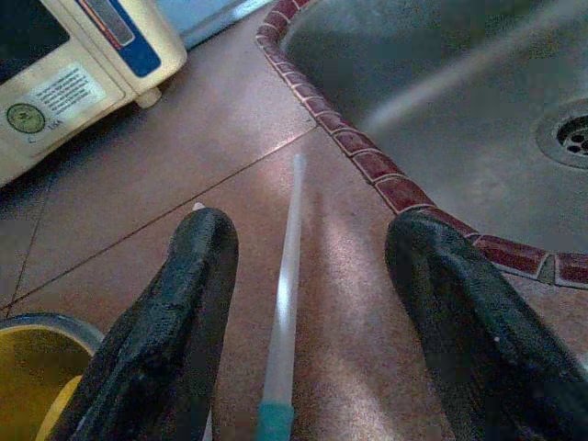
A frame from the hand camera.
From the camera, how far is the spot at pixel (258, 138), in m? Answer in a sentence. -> The spot at pixel (258, 138) lies at roughly 0.188 m from the camera.
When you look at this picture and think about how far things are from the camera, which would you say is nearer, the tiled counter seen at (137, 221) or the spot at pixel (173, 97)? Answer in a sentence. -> From the camera's viewpoint, the closer of the tiled counter seen at (137, 221) and the spot at pixel (173, 97) is the tiled counter seen at (137, 221).
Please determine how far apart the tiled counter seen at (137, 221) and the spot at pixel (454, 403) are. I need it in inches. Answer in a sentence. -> The tiled counter seen at (137, 221) and the spot at pixel (454, 403) are 6.4 in apart.
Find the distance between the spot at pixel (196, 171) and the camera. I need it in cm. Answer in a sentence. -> From the lens, the spot at pixel (196, 171) is about 19.3 cm away.
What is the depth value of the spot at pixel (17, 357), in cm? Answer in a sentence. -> From where the picture was taken, the spot at pixel (17, 357) is about 11.1 cm away.
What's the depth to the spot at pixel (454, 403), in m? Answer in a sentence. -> The spot at pixel (454, 403) is at a depth of 0.075 m.
